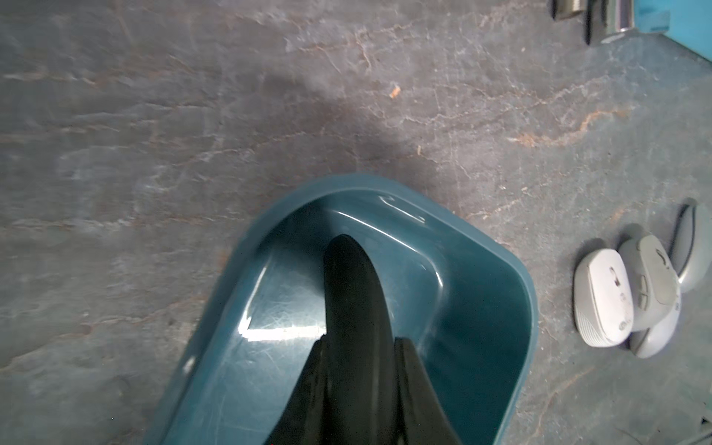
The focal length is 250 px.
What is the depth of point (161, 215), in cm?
12.7
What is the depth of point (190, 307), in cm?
13.5
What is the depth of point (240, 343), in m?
0.143
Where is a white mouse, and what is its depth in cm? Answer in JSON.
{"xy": [602, 286], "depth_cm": 24.1}
